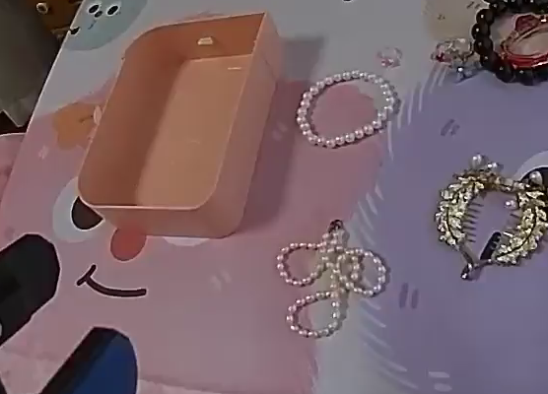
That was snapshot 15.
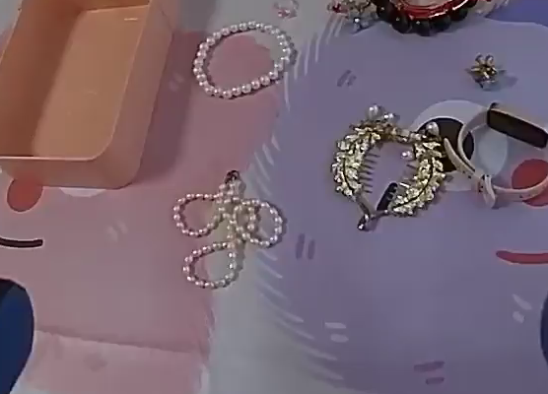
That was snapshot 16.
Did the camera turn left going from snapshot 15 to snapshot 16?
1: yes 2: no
2
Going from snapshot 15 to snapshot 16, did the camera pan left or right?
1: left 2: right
2
